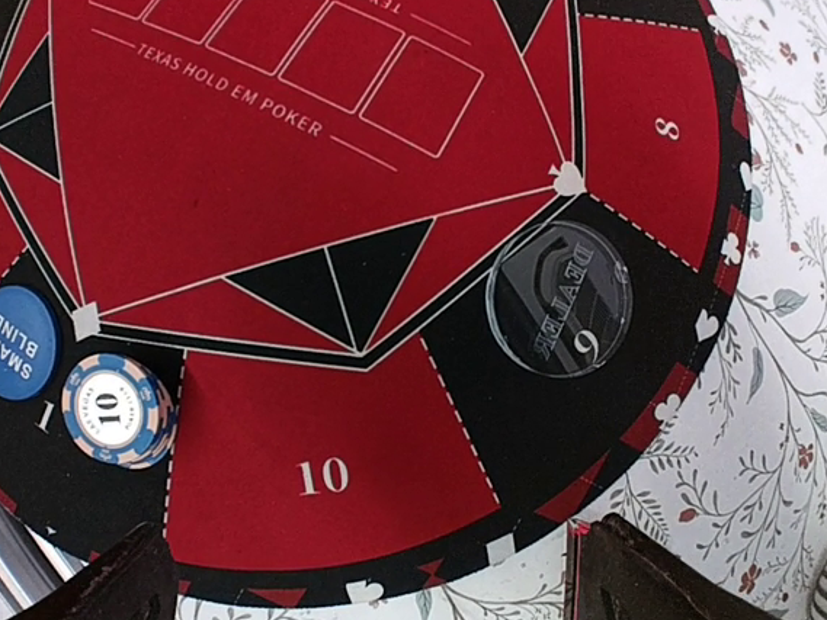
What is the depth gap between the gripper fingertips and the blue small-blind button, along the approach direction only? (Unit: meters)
0.083

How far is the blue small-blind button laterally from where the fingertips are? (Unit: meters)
left: 0.147

